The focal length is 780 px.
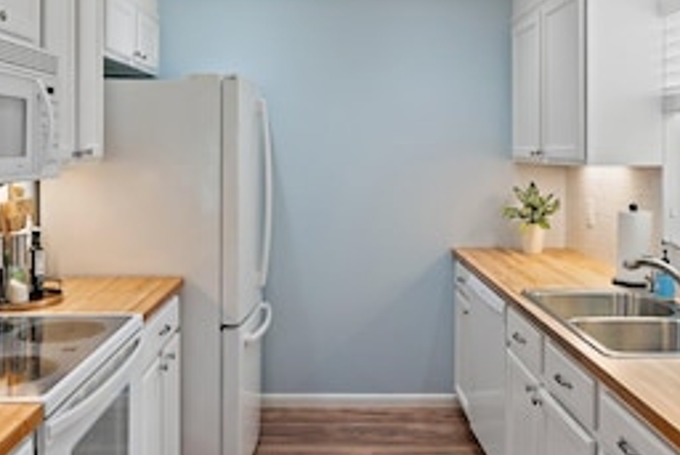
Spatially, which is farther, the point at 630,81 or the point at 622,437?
the point at 630,81

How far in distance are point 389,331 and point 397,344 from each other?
3.5 inches

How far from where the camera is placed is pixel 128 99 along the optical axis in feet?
11.1

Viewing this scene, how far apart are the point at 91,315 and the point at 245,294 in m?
0.98

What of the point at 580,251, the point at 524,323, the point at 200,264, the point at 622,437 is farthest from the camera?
the point at 580,251

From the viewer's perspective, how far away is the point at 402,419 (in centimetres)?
447

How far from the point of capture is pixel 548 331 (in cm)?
257

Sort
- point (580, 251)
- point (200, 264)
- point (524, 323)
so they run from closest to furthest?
point (524, 323) → point (200, 264) → point (580, 251)

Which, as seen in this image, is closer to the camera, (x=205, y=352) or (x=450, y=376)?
(x=205, y=352)

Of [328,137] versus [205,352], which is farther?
[328,137]

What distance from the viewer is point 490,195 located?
14.9ft

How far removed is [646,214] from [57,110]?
237cm

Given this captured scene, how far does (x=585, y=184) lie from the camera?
4126 millimetres

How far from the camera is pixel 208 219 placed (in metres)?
3.43

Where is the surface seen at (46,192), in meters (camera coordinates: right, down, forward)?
(-1.28, -0.16, 3.42)

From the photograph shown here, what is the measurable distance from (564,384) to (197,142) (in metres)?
1.83

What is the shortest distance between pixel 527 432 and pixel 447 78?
224 centimetres

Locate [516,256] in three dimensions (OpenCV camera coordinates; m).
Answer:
(0.95, 0.14, 4.21)

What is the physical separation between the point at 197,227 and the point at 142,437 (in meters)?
0.97

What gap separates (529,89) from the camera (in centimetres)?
406

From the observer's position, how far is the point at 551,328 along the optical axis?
254 centimetres

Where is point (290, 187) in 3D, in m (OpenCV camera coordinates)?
(-0.28, -0.24, 4.52)

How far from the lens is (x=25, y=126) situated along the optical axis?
2306 mm
